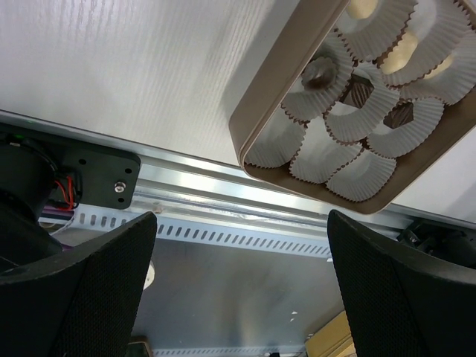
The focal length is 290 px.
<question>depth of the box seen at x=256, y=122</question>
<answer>225 millimeters</answer>
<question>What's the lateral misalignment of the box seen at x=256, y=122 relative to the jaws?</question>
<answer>right: 13 millimeters</answer>
